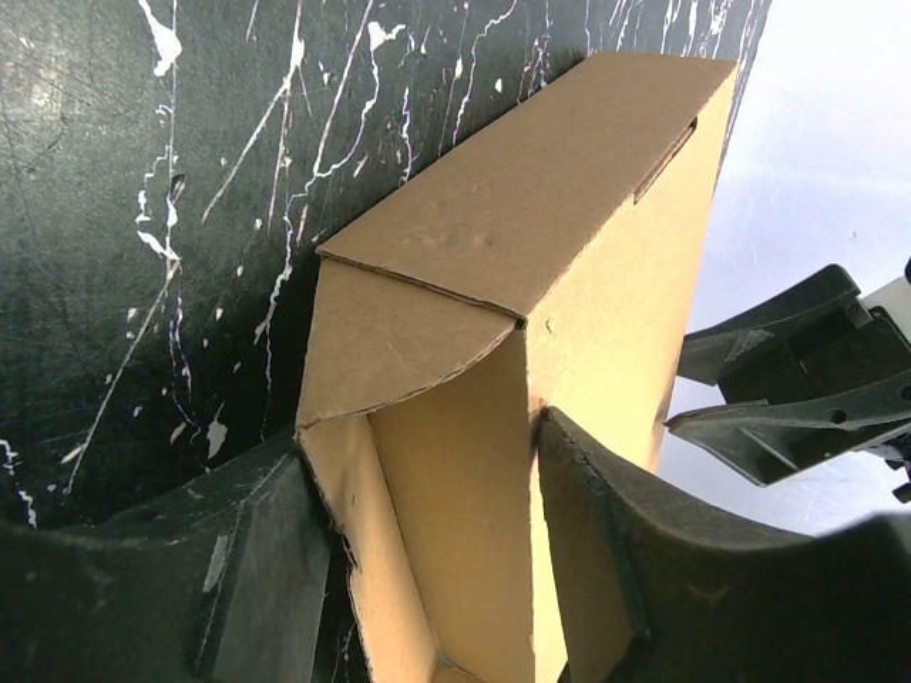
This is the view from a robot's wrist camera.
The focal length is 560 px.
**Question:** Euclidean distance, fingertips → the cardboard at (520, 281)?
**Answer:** 1.9 inches.

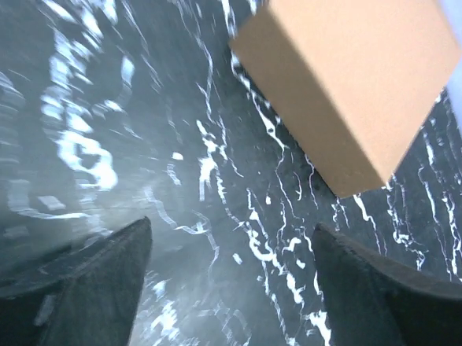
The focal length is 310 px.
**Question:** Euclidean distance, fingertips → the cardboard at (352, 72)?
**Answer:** 7.6 inches.

